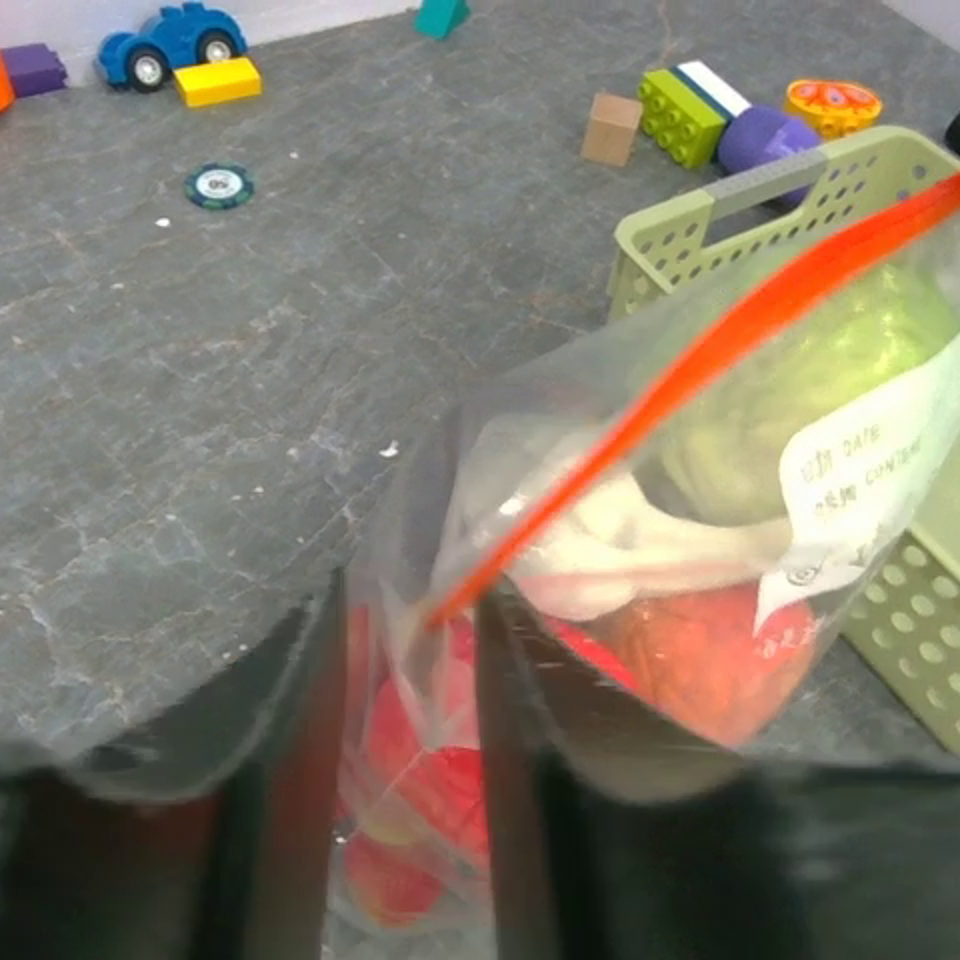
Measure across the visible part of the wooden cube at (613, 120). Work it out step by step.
Physical span ~ 4.0 cm
Edges: (603, 163), (620, 97)
Span in pixels = sqrt((620 - 603)**2 + (163 - 97)**2) = 68 px
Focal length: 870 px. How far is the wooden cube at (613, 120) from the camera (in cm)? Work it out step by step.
Depth = focal length * physical span / span in pixels = 870 * 4.0 / 68 = 51.2 cm
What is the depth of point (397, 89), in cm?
58.7
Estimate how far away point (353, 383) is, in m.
0.437
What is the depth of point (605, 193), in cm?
54.1
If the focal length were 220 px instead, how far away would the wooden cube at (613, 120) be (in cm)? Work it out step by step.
Depth = focal length * physical span / span in pixels = 220 * 4.0 / 68 = 12.9 cm
